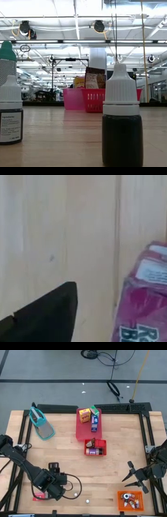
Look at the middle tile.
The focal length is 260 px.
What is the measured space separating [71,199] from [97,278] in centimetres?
8.1

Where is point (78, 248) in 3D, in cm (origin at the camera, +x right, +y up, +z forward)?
(-0.3, 1.0, 26.2)

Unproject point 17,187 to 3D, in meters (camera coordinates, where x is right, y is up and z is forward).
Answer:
(-0.065, 0.071, 0.271)

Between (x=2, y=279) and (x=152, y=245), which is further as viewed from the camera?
(x=2, y=279)

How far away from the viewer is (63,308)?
0.091m

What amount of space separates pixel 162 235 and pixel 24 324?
0.604 feet

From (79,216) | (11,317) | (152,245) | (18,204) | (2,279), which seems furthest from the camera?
(2,279)

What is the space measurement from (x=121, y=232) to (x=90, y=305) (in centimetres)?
8.1

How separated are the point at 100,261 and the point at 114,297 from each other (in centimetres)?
3.8

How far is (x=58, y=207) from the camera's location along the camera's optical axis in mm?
260

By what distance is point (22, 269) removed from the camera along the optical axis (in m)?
0.288

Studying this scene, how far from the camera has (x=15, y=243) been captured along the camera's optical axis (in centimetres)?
28.5

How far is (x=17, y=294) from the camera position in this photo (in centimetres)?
29.7

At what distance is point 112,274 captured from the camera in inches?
10.05

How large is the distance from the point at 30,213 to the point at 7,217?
0.087 ft

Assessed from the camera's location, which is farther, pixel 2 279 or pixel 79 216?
pixel 2 279

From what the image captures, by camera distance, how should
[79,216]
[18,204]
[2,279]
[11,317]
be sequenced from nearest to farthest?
[11,317]
[79,216]
[18,204]
[2,279]

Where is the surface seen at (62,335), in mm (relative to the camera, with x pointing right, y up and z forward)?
(-7, -26, 92)

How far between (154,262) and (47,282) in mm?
148

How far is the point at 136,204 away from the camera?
0.234m

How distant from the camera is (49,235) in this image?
27.0 cm

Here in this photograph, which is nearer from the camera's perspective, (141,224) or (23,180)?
(141,224)

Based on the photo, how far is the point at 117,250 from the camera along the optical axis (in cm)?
24.9
